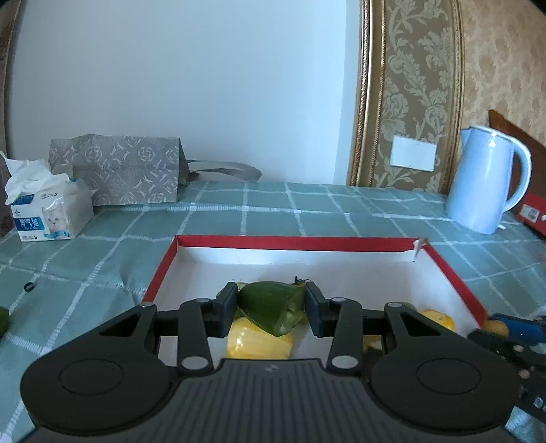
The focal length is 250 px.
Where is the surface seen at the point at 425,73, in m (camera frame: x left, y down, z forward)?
(-0.468, -0.463, 0.561)

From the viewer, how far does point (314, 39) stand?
0.584 m

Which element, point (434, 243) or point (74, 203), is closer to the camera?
point (74, 203)

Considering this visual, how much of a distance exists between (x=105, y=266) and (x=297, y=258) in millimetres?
238

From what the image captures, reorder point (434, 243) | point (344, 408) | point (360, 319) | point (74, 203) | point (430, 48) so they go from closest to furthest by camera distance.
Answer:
point (344, 408), point (360, 319), point (74, 203), point (434, 243), point (430, 48)

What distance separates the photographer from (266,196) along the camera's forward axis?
504 millimetres

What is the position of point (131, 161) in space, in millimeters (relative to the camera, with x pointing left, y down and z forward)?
(251, -119, 404)

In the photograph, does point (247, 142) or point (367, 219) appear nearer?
point (367, 219)

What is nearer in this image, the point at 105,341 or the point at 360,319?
the point at 105,341

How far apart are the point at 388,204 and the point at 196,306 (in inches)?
20.67

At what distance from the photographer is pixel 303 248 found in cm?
29.7

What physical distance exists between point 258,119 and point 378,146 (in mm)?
350

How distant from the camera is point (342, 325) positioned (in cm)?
8.0

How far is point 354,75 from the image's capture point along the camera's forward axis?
58.0cm

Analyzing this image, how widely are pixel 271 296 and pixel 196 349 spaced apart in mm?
67

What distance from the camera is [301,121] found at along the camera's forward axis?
2.275ft

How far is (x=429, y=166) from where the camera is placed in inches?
27.22

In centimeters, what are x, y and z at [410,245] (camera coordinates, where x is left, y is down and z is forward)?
(-18.8, 2.5, 30.7)

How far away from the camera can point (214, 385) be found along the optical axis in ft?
0.167

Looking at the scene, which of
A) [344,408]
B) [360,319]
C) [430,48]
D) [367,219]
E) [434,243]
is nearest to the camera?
[344,408]

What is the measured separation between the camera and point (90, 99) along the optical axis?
0.576 meters

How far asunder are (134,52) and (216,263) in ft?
2.286

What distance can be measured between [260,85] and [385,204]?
1.519 feet
